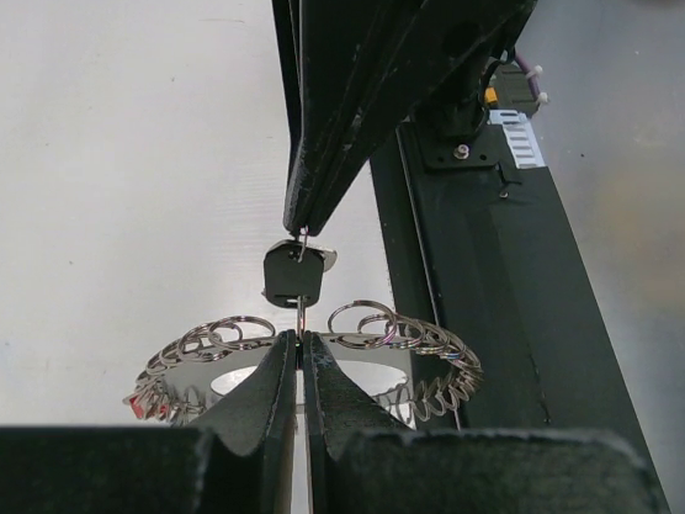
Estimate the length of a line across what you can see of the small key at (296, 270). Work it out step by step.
Actual size ≈ 2.3 cm
Opposite edges: (285, 307), (304, 244)
Size in the image = √((304 - 285)² + (307 - 244)²) = 66 px
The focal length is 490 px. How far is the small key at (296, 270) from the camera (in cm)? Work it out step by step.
Depth = focal length × actual size / size in the image = 490 × 2.3 / 66 = 17.1 cm
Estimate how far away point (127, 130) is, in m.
0.446
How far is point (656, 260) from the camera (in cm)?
41.3
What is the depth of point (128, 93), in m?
0.464
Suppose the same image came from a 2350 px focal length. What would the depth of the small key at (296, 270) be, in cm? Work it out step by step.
Depth = focal length × actual size / size in the image = 2350 × 2.3 / 66 = 81.9 cm
